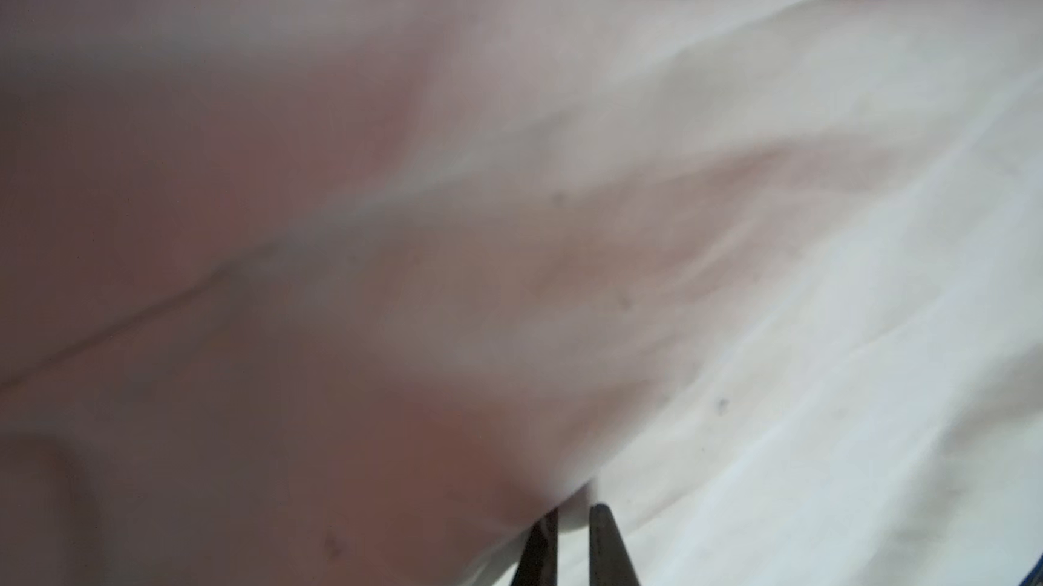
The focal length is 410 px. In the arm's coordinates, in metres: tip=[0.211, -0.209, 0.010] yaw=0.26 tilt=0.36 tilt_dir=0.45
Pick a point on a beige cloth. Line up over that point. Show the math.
Beige cloth: at (455, 225)
Where the gripper would land: (567, 524)
Offset right in the image ≈ -0.018 m
Offset up in the image ≈ 0.068 m
Image right, in the arm's axes = (cos(yaw), sin(yaw)) = (cos(0.26), sin(0.26)) = (0.966, 0.257)
Image up, in the arm's axes = (-sin(yaw), cos(yaw)) = (-0.257, 0.966)
Move = offset right × image right + offset up × image up = -0.018 × (0.966, 0.257) + 0.068 × (-0.257, 0.966) = (-0.035, 0.061) m
Goal = tip + move = (0.211, -0.209) + (-0.035, 0.061) = (0.176, -0.148) m
Length of the move = √((-0.035)² + 0.061²) = 0.070 m
Lined up to begin with (within 0.02 m)? 0.070 ≥ 0.02, so no
